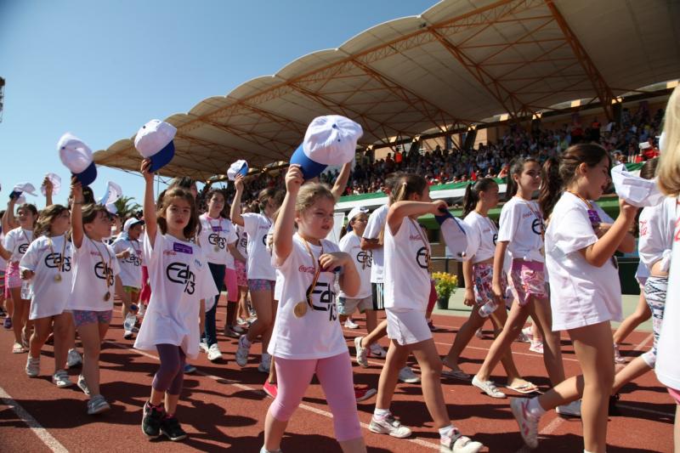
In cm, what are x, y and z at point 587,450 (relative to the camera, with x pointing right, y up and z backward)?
(142, -128, -267)

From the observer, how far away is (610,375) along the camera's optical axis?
269cm

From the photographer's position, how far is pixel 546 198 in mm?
3740

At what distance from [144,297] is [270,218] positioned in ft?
7.37

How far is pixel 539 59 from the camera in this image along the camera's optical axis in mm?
18312

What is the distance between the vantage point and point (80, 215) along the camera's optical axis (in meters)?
4.18

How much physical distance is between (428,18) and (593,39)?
20.4ft

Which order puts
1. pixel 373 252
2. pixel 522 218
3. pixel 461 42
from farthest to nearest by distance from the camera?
pixel 461 42 → pixel 373 252 → pixel 522 218

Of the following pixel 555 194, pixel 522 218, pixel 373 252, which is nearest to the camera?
pixel 555 194

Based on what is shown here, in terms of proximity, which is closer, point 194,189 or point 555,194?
point 555,194

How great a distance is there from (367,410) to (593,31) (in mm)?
16798

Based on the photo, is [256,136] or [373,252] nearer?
[373,252]

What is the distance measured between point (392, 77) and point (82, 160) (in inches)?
699

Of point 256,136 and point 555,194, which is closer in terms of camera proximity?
point 555,194

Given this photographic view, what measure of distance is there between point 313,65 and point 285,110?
572 centimetres

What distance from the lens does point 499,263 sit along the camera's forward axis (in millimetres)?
4355

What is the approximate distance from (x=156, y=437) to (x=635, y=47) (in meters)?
20.0

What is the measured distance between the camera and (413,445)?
3385 mm

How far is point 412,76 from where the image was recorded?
65.5ft

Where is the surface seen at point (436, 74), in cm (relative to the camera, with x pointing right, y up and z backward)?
(408, 643, -1969)

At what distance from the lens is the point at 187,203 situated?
3844mm

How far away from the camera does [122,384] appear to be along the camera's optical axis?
5.20m

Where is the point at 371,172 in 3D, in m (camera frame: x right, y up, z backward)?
(1.88, 3.29, -28.17)
